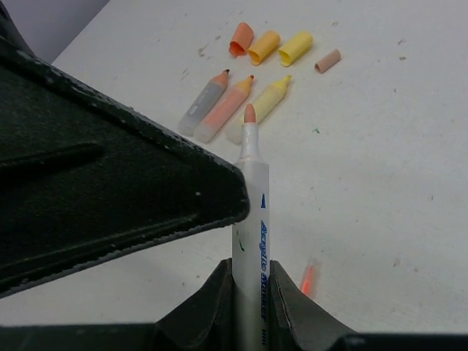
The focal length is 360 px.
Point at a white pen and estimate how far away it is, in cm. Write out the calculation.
Pixel: (251, 261)
Opposite edges: (232, 264), (269, 264)
Span in pixels = 269 - 232 = 37 px
Physical span: about 1.2 cm
Distance from the camera = focal length * physical span / span in pixels = 360 * 1.2 / 37 = 11.7 cm
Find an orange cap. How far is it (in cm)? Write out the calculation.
Pixel: (243, 36)
Opposite edges: (233, 56), (248, 25)
Span in pixels = sqrt((248 - 233)^2 + (56 - 25)^2) = 34 px
Physical span: about 4.5 cm
Distance from the camera = focal length * physical span / span in pixels = 360 * 4.5 / 34 = 47.6 cm
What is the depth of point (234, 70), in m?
0.450
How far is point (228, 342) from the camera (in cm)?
9.0
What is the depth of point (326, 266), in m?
0.292
